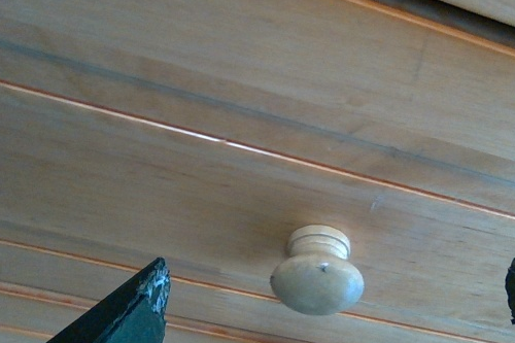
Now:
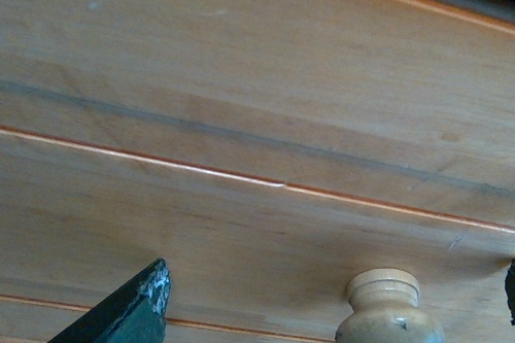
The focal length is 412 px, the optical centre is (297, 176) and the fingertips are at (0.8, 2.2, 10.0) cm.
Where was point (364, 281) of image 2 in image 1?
[299, 235]
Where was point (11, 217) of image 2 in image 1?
out of view
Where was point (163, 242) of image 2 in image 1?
[126, 190]
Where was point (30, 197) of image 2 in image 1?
[14, 142]
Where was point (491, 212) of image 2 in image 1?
[403, 175]
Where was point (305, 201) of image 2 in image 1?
[243, 156]
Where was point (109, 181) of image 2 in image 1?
[79, 130]
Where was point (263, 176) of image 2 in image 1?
[206, 132]
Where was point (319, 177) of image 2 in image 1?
[253, 135]
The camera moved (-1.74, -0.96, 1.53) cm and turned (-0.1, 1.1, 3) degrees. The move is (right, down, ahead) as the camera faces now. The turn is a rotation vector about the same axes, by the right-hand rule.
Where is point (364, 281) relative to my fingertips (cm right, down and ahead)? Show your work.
Same point in image 1: (299, 235)
Lens distortion: small
Corrected for the turn = (299, 235) rotated by (0.1, -1.1, -3) degrees = (294, 234)
Parallax in x = 294 - 364 = -70 px
Pixels from centre = 294 - 297 = -3 px
Depth = (focal length * move right - pixels from centre * move ahead) / parallax = (412 * (-1.74) - (-3) * 1.53) / (-70) = (-716.88 - (-4.59)) / (-70) = -712.29 / (-70) = 10.2 cm
Right of the camera = (x - centre x) * depth / focal length = (364 - 297) * 10.2 / 412 = 1.7 cm
Down from the camera = (y - centre y) * depth / focal length = (281 - 176) * 10.2 / 412 = 2.6 cm
From the fingertips = (right, down, depth) - fingertips = (1.7, 2.6, 10.2) - (0.8, 2.2, 10.0) = (0.9, 0.4, 0.2) cm
If I closed now, would that point be between the fingertips? yes
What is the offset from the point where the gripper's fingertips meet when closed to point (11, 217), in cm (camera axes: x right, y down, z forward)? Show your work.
Same point in image 1: out of view, so can't triangulate
Depth by eye ≈ 9.4 cm
Right of the camera = (x - centre x) * depth / focal length = (11 - 297) * 9.4 / 412 = -6.5 cm
Down from the camera = (y - centre y) * depth / focal length = (217 - 176) * 9.4 / 412 = 0.9 cm
From the fingertips = (right, down, depth) - fingertips = (-6.5, 0.9, 9.4) - (0.8, 2.2, 10.0) = (-7.3, -1.3, -0.6) cm
If I closed now, would that point be between the fingertips? no
